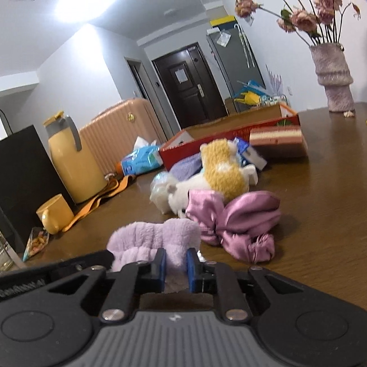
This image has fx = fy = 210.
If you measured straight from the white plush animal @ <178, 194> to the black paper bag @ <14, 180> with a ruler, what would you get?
About 49.7 cm.
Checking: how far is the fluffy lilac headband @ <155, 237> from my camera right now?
Roughly 14.7 cm.
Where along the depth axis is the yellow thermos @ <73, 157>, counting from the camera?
Roughly 59.3 cm from the viewpoint.
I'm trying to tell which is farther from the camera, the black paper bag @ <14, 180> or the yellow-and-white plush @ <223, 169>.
The more distant is the black paper bag.
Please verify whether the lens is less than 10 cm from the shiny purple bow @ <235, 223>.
No
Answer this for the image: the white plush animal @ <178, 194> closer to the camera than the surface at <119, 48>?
Yes
